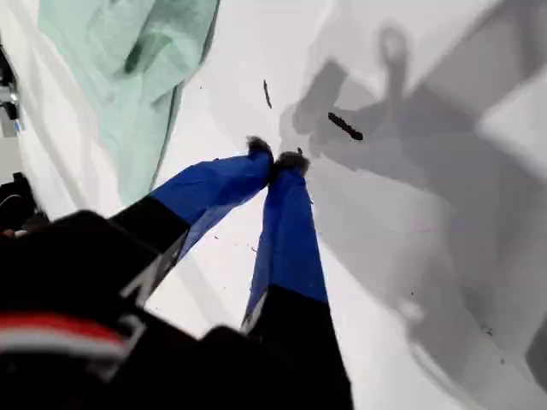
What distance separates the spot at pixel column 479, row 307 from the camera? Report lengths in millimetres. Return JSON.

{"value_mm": 118}

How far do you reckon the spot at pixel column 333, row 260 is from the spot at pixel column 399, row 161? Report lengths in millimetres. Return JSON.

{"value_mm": 52}

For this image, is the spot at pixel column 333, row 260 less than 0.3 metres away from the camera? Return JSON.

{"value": true}

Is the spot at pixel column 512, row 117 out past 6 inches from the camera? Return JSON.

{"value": false}

